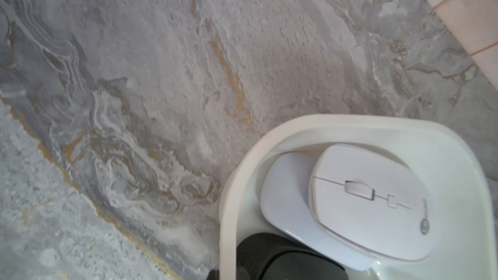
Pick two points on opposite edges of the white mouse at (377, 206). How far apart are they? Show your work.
True size ≈ 8.1 cm
Edge pixels: (311, 176), (436, 233)
Size in the image = √((436 - 311)² + (233 - 176)²) = 137 px
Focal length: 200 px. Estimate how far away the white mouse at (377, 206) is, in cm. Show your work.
Depth = focal length · true size / size in the image = 200 · 8.1 / 137 = 11.8 cm
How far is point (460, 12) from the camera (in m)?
0.213
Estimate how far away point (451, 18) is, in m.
0.215
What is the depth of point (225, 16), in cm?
15.1
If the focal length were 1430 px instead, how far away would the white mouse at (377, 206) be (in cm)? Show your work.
Depth = focal length · true size / size in the image = 1430 · 8.1 / 137 = 84.5 cm
